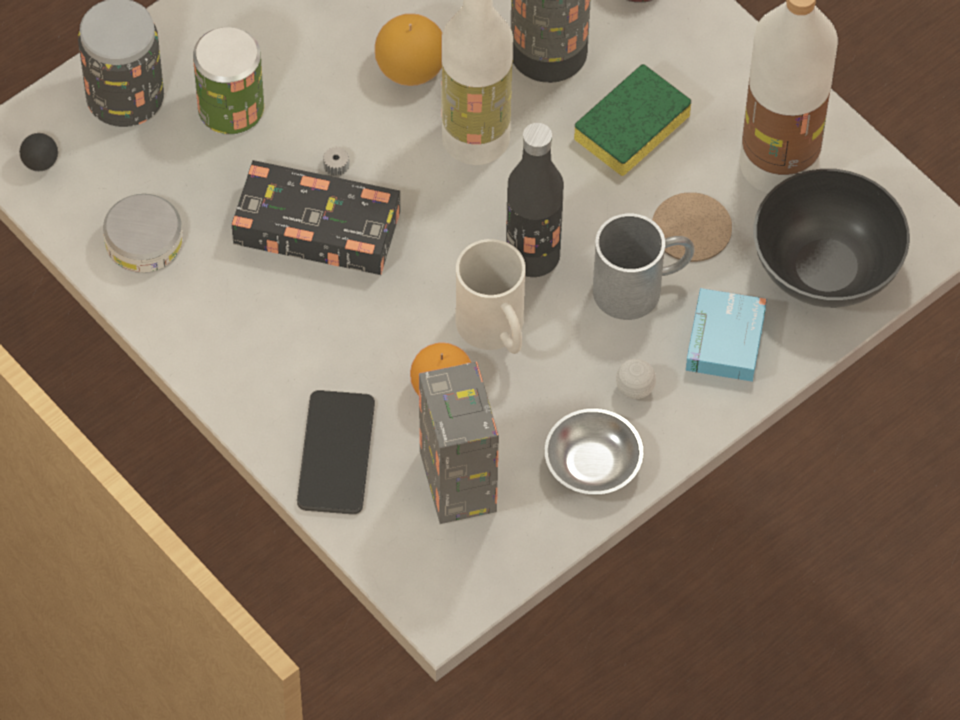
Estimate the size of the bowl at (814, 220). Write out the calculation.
Real size ≈ 15.9 cm
Opposite edges: (778, 184), (882, 288)
Apparent size = √((882 − 778)² + (288 − 184)²) = 147 px
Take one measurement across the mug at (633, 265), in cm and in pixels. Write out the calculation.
Real size ≈ 11.5 cm
Opposite edges: (609, 315), (655, 223)
Apparent size = √((655 − 609)² + (315 − 223)²) = 103 px
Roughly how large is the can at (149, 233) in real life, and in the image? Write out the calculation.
Real size ≈ 8.5 cm
Opposite edges: (103, 233), (182, 233)
Apparent size = 182 − 103 = 79 px
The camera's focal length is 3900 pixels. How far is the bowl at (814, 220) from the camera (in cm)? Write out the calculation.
Depth = focal length × real size ÷ apparent size = 3900 × 15.9 ÷ 147 = 421.8 cm
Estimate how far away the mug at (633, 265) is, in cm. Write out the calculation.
Depth = focal length × real size ÷ apparent size = 3900 × 11.5 ÷ 103 = 435.4 cm
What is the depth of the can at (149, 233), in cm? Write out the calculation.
Depth = focal length × real size ÷ apparent size = 3900 × 8.5 ÷ 79 = 419.6 cm
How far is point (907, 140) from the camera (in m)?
5.304
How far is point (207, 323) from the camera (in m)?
4.197
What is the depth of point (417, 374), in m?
4.109
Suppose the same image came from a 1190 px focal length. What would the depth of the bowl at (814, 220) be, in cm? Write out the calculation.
Depth = focal length × real size ÷ apparent size = 1190 × 15.9 ÷ 147 = 128.7 cm
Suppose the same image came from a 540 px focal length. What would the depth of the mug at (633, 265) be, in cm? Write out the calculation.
Depth = focal length × real size ÷ apparent size = 540 × 11.5 ÷ 103 = 60.3 cm
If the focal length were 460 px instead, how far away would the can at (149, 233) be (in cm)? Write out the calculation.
Depth = focal length × real size ÷ apparent size = 460 × 8.5 ÷ 79 = 49.5 cm
